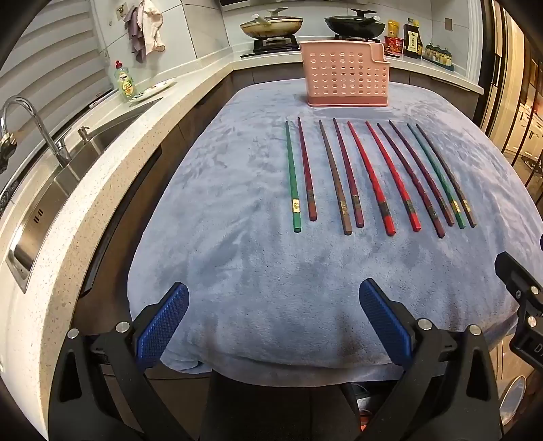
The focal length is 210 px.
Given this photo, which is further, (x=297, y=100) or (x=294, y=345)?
(x=297, y=100)

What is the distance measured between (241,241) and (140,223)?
8.56 inches

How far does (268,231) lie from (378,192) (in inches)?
5.18

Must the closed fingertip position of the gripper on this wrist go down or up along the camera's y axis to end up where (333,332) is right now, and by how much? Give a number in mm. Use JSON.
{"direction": "down", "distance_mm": 54}

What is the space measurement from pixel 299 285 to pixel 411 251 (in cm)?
11.5

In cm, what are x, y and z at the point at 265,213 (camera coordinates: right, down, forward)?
(-0.8, -0.8, 22.7)

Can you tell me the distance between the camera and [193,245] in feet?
0.71

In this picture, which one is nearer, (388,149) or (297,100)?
(388,149)

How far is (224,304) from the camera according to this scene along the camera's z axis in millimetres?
171

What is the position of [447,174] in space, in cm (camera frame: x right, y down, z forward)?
(25.3, -6.5, 21.8)

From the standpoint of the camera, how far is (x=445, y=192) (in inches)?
7.93

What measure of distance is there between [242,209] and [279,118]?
0.23m

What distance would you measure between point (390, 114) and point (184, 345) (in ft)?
1.64

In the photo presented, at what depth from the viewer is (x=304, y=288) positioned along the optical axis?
170 mm

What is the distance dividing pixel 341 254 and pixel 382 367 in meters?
0.11

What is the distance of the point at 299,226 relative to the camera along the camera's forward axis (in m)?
0.21

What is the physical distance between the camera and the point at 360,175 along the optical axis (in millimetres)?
241

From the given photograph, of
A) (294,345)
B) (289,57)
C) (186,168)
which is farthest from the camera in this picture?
(289,57)

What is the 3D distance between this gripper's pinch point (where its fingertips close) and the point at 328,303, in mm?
63

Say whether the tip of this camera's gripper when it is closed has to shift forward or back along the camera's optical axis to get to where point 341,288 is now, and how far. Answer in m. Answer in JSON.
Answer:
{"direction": "forward", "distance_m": 0.033}

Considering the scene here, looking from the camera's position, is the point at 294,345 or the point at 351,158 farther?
the point at 351,158

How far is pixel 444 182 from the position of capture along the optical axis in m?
0.21

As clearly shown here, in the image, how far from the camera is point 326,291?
16.5 cm

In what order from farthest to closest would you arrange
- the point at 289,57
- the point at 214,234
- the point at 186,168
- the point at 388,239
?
the point at 289,57 > the point at 186,168 > the point at 214,234 > the point at 388,239

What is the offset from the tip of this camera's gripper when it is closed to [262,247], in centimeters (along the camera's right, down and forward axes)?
(-0.9, -0.8, 7.1)

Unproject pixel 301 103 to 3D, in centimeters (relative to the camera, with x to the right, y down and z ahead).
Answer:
(6.4, -25.6, 40.6)

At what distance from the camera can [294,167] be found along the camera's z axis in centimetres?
26.8
